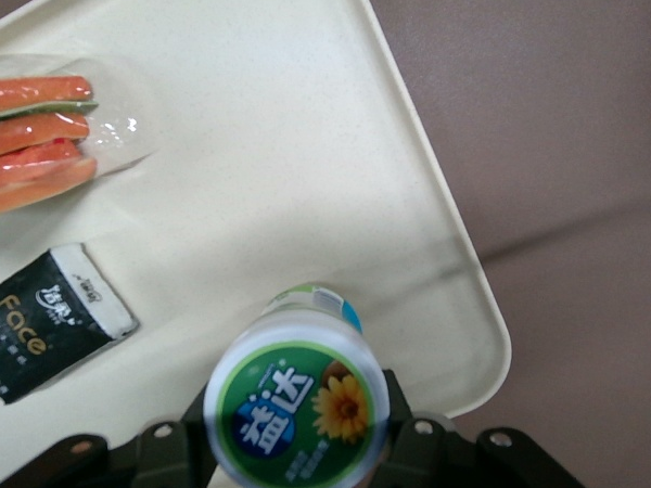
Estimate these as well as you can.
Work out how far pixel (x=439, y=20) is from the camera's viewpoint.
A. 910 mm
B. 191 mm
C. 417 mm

B.

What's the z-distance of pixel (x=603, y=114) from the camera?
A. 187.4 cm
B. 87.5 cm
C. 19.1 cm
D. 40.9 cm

C.

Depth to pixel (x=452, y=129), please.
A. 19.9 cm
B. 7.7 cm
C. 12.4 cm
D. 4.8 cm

A.

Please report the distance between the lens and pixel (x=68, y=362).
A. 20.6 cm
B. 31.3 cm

A.

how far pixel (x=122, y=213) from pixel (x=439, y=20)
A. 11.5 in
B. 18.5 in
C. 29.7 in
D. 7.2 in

D.

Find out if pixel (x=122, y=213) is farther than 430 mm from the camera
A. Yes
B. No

B.

